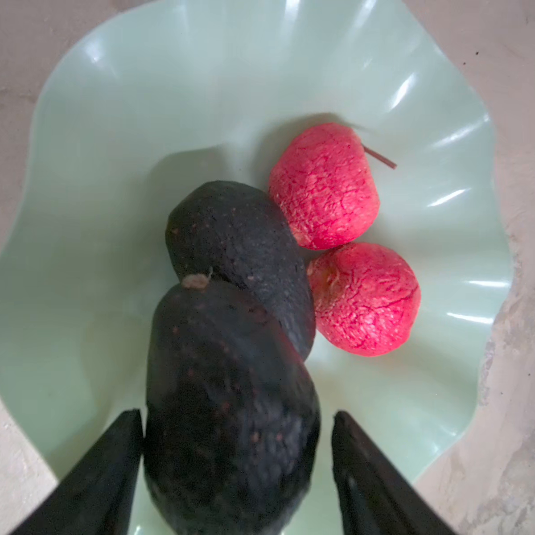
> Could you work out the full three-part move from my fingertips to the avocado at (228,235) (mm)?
left: 1 millimeter, then up: 42 millimeters, then forward: 50 millimeters
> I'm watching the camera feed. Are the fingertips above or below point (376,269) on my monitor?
below
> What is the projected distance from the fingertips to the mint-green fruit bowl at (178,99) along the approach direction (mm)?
approx. 64 millimeters
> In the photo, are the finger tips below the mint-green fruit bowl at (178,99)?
yes
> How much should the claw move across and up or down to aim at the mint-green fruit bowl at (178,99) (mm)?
left: 20 millimeters, then up: 87 millimeters
